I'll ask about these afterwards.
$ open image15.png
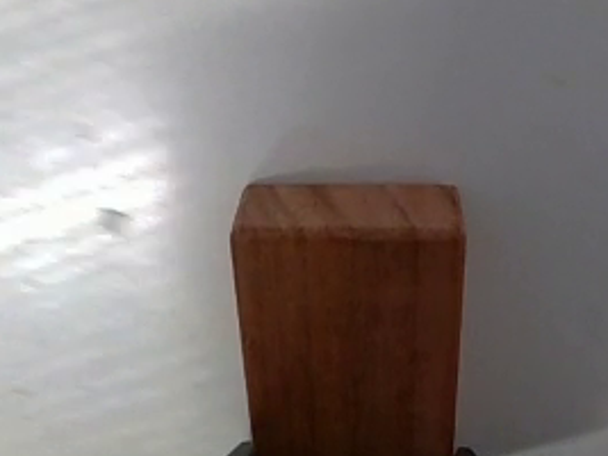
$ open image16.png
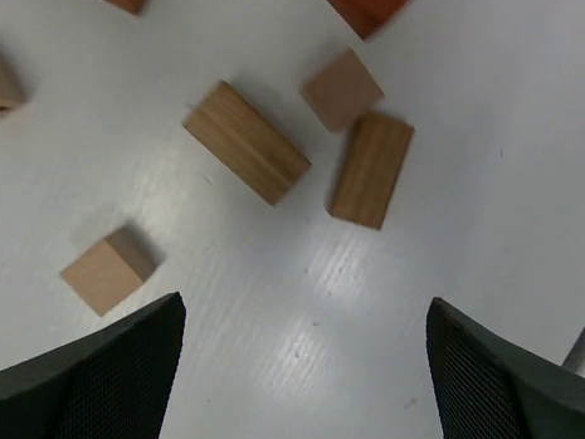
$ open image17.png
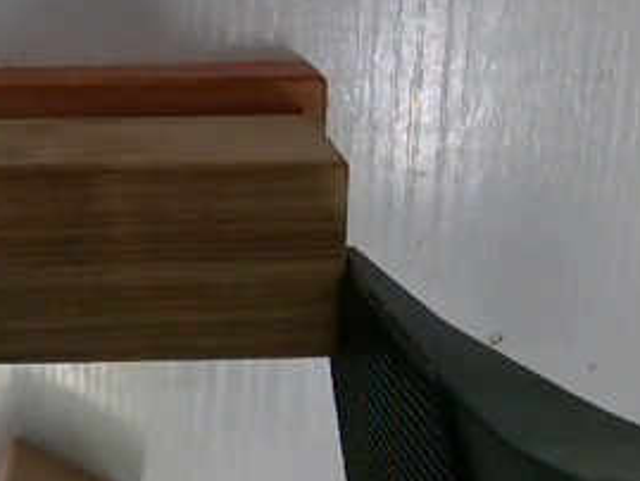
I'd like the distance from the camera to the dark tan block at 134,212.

4.9 inches.

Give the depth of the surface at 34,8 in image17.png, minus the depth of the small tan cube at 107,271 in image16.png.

-3.8 inches.

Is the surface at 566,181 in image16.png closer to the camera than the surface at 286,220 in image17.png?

No.

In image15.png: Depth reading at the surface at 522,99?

4.6 inches.

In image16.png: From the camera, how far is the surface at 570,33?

10.8 inches.

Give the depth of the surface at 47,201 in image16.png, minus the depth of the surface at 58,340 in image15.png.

5.2 inches.

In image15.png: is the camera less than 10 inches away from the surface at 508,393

Yes.

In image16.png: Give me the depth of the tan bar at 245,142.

9.6 inches.

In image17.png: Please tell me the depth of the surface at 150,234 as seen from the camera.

5.0 inches.

